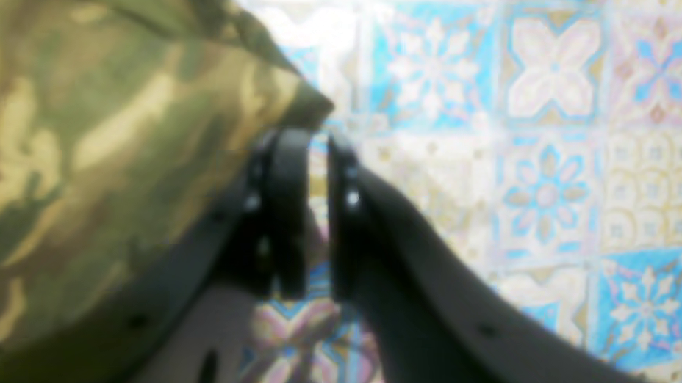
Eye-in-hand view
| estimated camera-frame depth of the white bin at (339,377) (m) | Not found. |
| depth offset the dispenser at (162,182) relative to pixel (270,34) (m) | No dispenser in this image. |
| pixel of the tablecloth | (537,134) |
